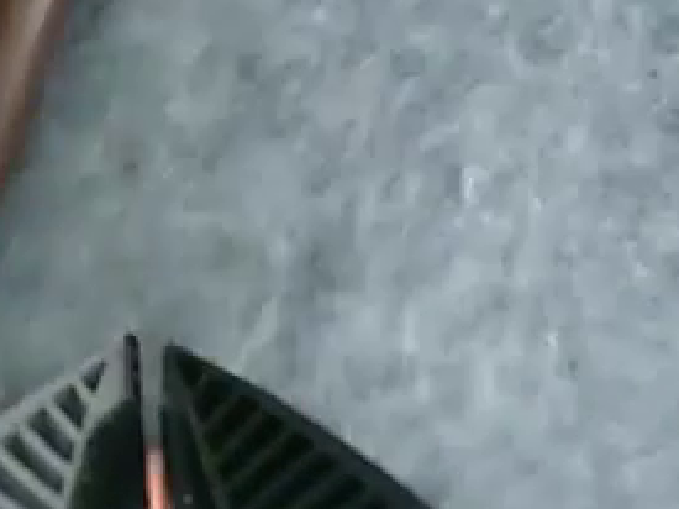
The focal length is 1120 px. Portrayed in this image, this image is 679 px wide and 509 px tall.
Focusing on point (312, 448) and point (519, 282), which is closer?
point (312, 448)

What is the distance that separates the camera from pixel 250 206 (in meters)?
0.157

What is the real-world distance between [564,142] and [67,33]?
0.070 meters

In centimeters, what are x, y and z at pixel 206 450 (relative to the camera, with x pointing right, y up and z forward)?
(-1.4, -2.0, 11.4)

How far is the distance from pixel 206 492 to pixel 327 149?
61 millimetres

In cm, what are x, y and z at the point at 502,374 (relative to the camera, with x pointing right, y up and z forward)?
(2.3, -1.7, 16.2)

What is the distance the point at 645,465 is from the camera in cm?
16.5

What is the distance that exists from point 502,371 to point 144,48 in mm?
68

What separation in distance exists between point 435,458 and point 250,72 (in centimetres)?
6.2

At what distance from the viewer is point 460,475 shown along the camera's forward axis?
165 mm

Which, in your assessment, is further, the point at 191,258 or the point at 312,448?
the point at 191,258

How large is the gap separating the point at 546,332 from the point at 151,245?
57mm

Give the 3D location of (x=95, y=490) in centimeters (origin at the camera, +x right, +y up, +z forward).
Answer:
(-2.4, -2.4, 11.0)

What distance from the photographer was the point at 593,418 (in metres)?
0.163

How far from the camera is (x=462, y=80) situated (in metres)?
0.153

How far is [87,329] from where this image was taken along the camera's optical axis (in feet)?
0.528

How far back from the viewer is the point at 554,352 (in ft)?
0.528

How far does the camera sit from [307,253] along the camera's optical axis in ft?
0.520

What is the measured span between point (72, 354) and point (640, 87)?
0.088 m

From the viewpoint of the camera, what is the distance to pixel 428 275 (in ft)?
0.521

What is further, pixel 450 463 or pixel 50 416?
pixel 450 463
